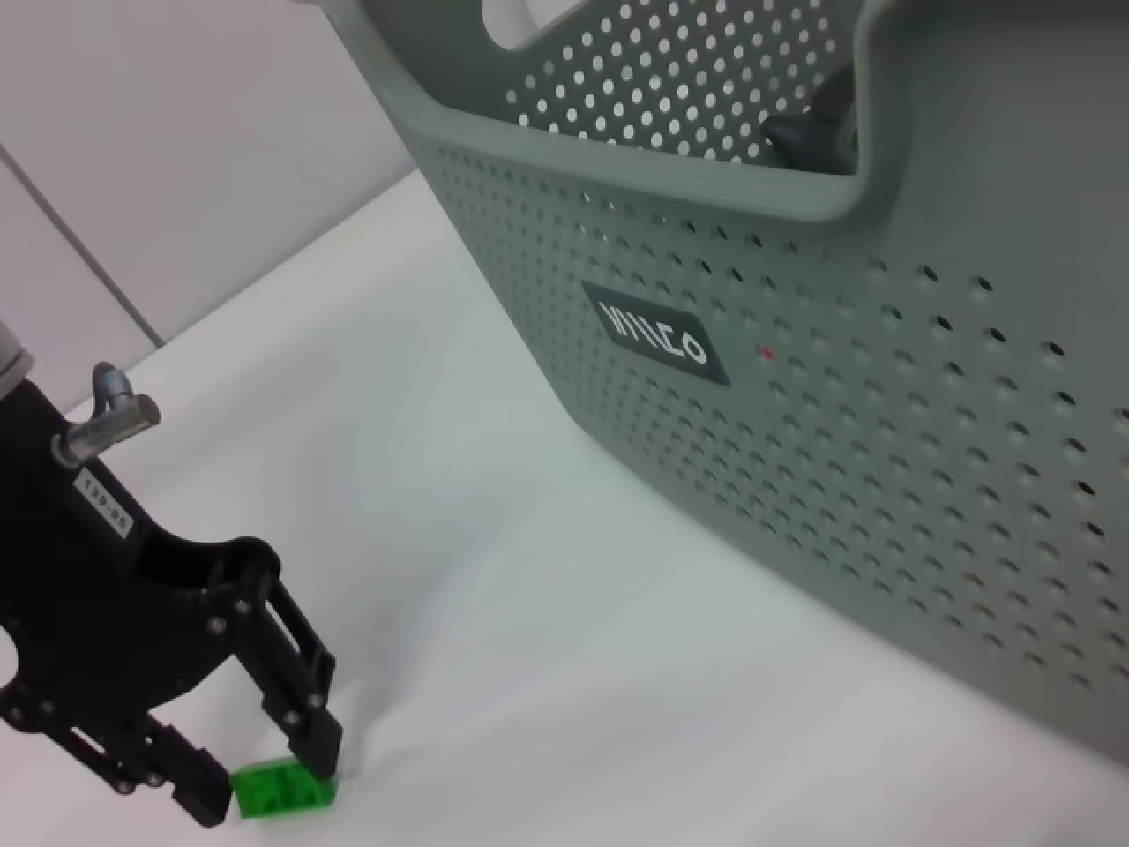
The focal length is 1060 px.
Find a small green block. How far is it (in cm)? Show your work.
Location: (284, 787)
Edge pixels: (280, 760), (288, 812)
Span in the image = √((288 - 280)² + (812 - 760)²) = 53 px
Real span ≈ 1.6 cm
Depth = focal length · real span / span in the image = 1060 · 1.6 / 53 = 32.0 cm
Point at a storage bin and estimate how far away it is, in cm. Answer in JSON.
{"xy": [916, 404], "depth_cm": 19.9}
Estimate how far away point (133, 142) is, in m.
0.670
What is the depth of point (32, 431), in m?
0.275
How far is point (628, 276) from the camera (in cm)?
26.1
